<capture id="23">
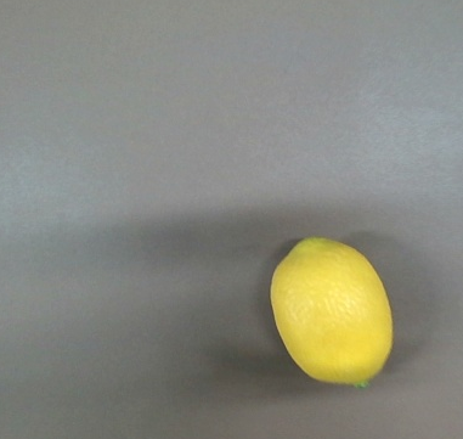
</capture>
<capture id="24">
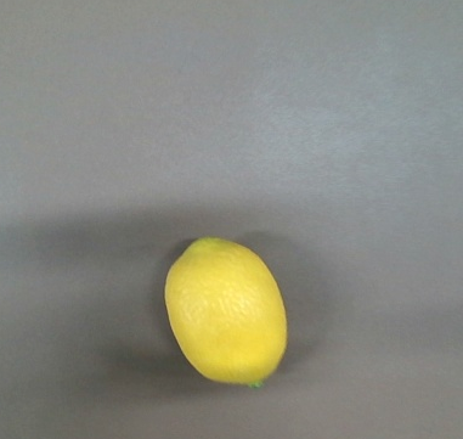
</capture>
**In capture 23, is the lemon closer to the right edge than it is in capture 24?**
yes

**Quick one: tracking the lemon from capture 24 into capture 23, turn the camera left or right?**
right

